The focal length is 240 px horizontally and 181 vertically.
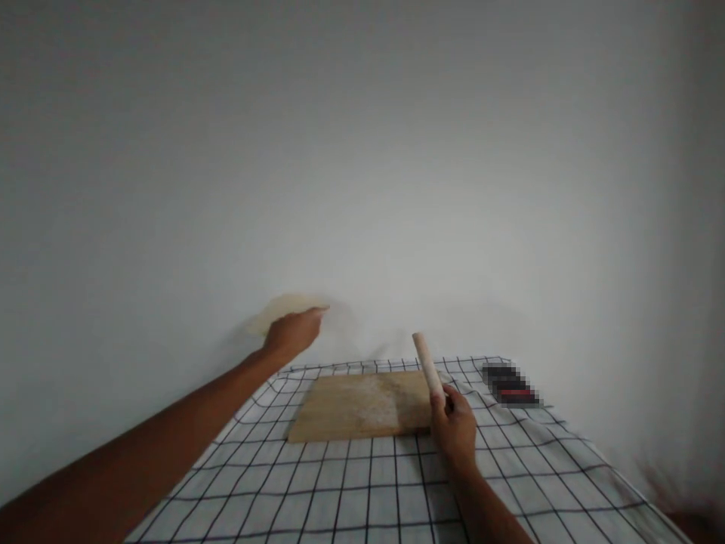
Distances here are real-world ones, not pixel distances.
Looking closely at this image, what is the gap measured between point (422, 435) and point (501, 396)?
0.202m

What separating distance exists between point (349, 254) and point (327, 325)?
0.871 ft

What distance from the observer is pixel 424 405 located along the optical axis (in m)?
0.461

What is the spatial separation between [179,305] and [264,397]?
0.355 meters

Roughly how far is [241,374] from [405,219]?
518 millimetres

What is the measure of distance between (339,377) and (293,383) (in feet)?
0.376

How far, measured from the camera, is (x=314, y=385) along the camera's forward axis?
589 millimetres

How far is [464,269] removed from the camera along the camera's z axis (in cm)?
58.1

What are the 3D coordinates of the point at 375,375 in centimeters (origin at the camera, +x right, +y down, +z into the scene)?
(3.5, 34.7, 60.0)

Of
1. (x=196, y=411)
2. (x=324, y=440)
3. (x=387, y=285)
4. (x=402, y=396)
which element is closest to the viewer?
(x=196, y=411)

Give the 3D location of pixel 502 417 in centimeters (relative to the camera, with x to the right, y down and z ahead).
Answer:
(26.3, 36.2, 41.2)

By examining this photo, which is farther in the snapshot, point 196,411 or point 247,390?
point 247,390

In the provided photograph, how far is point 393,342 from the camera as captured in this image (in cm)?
65.5

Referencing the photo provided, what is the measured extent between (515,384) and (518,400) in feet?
0.205

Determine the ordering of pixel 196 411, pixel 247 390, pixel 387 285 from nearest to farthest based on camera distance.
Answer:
pixel 196 411 → pixel 247 390 → pixel 387 285

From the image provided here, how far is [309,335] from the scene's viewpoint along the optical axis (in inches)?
16.39

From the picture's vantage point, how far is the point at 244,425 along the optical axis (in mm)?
497

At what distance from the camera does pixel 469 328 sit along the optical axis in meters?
0.605

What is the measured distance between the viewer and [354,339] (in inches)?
26.37

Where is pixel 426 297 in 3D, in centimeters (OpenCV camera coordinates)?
(17.4, 9.2, 62.1)

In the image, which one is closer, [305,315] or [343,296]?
[305,315]

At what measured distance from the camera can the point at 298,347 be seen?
392mm

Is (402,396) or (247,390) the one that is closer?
(247,390)
